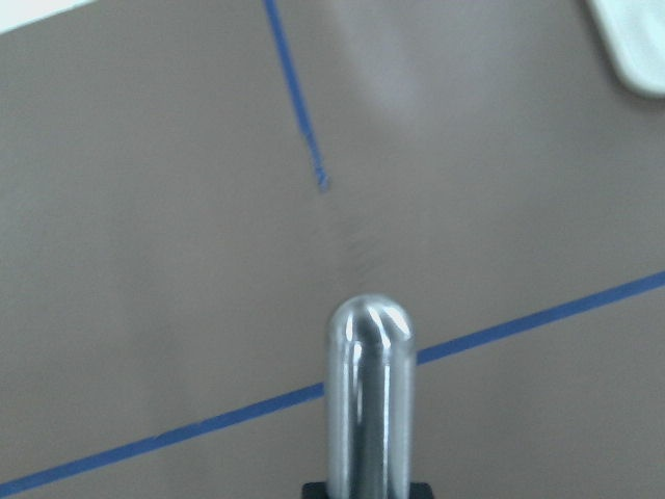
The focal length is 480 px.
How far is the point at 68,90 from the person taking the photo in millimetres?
406

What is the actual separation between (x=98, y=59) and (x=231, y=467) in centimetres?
34.6

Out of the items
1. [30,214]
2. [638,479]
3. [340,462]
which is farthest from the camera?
[30,214]

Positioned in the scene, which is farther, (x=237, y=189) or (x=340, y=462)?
(x=237, y=189)

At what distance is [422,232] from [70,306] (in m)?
0.273

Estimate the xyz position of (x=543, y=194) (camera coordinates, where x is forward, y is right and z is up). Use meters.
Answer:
(0.351, 0.153, 0.042)

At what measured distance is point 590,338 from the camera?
329mm

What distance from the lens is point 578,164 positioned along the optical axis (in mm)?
351

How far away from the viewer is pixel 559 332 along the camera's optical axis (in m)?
0.332

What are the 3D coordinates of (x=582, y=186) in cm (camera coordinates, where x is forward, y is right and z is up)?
(34.8, 18.0, 4.7)

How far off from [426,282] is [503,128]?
0.131 metres

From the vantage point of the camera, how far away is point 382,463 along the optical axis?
153mm

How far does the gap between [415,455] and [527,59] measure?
30.2 cm

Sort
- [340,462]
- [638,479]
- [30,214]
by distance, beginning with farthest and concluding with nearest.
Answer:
[30,214] > [638,479] > [340,462]

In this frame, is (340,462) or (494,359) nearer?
(340,462)

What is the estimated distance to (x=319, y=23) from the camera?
1.291 feet

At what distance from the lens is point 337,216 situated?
36.2 centimetres

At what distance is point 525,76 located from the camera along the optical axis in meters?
0.366

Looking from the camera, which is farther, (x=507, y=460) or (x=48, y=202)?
(x=48, y=202)

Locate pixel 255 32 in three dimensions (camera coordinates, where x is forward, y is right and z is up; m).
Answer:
(0.400, -0.064, 0.182)

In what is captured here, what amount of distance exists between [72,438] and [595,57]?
0.480m

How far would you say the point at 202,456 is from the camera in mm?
339

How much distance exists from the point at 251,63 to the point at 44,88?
0.181 m
